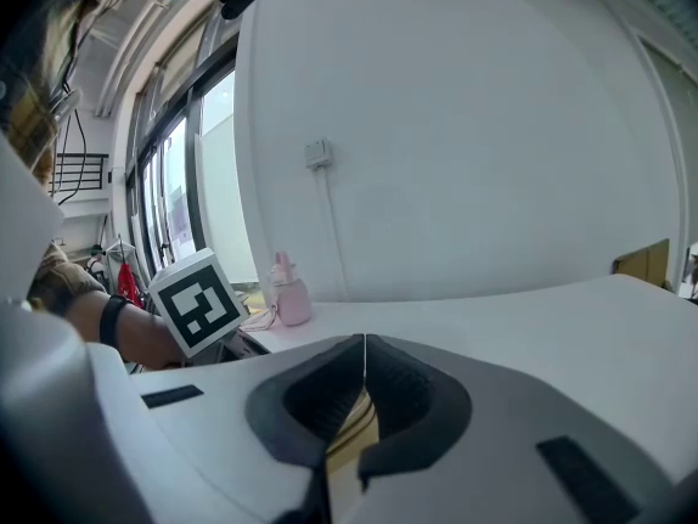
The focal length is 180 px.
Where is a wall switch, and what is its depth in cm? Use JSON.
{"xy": [316, 152], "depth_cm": 54.8}
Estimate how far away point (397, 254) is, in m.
0.569
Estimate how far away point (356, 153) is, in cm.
55.2
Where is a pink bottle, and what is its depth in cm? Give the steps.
Location: (292, 297)
Edges: (274, 291), (304, 285)
Size in the image = √((304 - 274)² + (291 - 285)²) = 31 px
True size ≈ 8.0 cm
Depth = focal length × true size / size in the image = 180 × 8.0 / 31 = 46.5 cm
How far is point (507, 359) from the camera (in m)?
0.215
